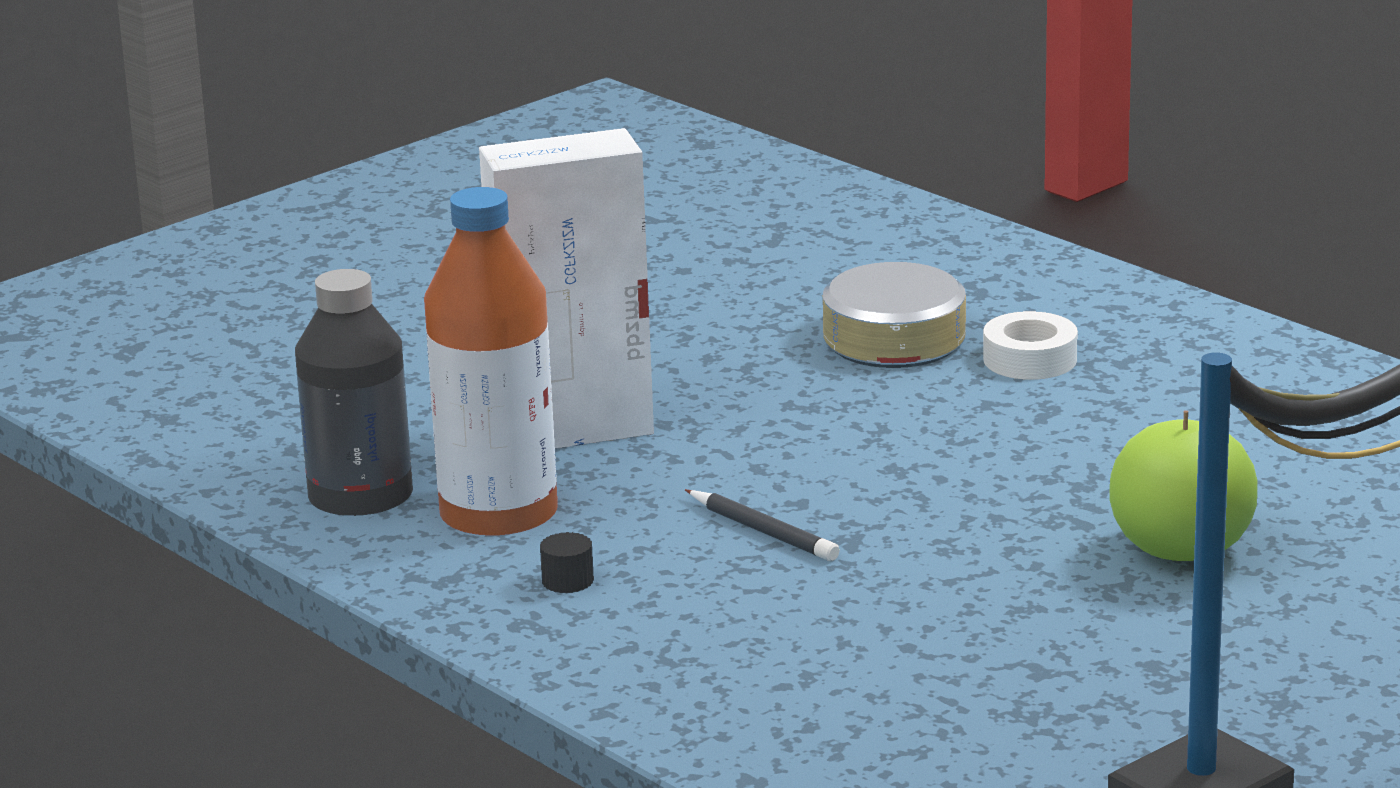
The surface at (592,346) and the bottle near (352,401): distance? 15 cm
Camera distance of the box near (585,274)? 188 cm
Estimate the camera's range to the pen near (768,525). 181 cm
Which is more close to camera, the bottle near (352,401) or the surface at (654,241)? the bottle near (352,401)
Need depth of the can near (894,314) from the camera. 199 cm
